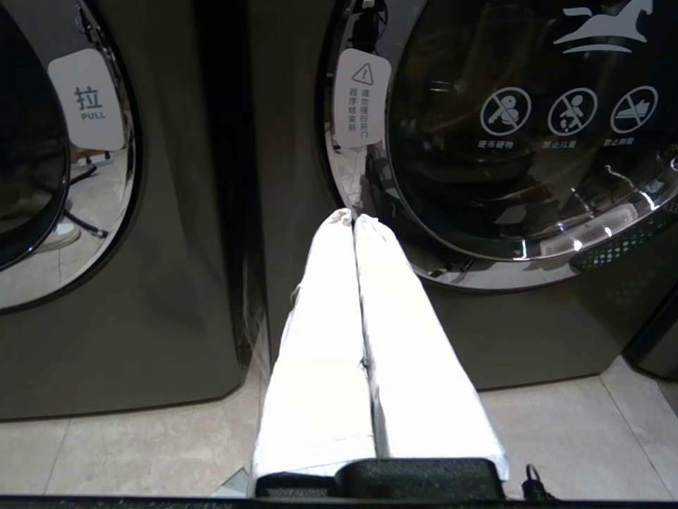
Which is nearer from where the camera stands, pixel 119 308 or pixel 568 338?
pixel 119 308

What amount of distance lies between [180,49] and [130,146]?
0.367ft

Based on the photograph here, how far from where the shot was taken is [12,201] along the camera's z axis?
0.489 m

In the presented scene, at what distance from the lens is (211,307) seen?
66.7 centimetres

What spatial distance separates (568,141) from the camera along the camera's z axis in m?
0.541

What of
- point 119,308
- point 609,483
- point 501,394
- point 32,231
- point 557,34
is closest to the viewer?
point 557,34

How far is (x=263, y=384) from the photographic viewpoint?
0.863 metres

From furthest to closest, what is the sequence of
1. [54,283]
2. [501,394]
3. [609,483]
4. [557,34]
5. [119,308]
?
[501,394], [609,483], [119,308], [54,283], [557,34]

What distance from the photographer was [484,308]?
705 mm

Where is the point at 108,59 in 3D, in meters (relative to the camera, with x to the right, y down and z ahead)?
(-0.210, -0.177, 0.411)

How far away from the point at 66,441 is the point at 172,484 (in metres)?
0.206

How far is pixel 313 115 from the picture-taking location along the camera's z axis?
47.2cm

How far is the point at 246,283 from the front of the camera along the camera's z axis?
2.373ft

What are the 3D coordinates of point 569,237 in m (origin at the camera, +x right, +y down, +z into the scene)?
(0.306, -0.022, 0.638)

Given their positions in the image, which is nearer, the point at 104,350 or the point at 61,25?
the point at 61,25

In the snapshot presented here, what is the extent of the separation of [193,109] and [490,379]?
672mm

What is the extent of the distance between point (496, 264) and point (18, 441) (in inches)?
32.14

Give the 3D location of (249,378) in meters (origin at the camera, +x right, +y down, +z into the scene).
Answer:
(-0.170, 0.234, 0.868)

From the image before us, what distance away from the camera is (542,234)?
632 mm

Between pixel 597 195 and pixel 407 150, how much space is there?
0.883 feet

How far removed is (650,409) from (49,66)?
41.92 inches

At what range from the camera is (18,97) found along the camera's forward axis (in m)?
0.421

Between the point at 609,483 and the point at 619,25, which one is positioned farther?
the point at 609,483
